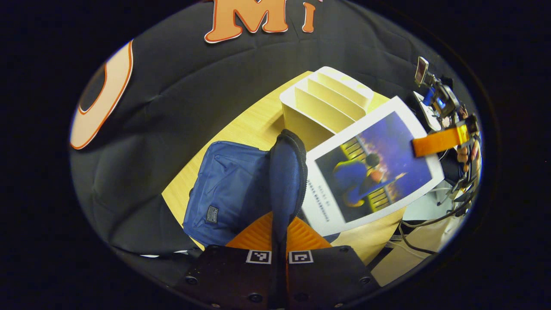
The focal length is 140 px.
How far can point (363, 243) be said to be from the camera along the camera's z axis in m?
0.260

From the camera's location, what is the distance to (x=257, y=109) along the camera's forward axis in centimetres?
53.4

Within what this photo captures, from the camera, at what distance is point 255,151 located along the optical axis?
0.339m

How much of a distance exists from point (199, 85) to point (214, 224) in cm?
40.4

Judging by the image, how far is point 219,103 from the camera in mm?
398

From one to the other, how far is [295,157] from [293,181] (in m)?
0.027

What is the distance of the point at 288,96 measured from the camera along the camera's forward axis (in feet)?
1.178

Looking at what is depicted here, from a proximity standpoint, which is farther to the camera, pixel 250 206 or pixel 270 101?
pixel 270 101

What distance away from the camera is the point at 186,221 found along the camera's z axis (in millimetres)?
247

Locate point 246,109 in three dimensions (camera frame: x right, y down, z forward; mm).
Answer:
(-118, -231, 540)

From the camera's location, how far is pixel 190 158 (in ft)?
1.430

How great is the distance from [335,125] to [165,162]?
53.9cm

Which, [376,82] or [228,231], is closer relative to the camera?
[228,231]

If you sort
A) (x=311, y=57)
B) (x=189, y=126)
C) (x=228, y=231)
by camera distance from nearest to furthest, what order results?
(x=228, y=231) → (x=189, y=126) → (x=311, y=57)

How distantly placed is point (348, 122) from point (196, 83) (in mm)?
426

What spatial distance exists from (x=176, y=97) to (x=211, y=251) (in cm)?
36.9

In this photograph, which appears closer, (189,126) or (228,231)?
(228,231)

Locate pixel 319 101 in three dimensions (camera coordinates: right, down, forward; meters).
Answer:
(0.121, -0.175, 0.336)

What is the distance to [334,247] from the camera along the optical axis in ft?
0.206

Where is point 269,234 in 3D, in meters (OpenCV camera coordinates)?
(-0.004, 0.068, 0.093)

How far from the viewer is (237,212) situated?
283 mm

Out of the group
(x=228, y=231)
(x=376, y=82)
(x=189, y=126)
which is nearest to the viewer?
(x=228, y=231)

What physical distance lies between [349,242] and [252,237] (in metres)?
0.354
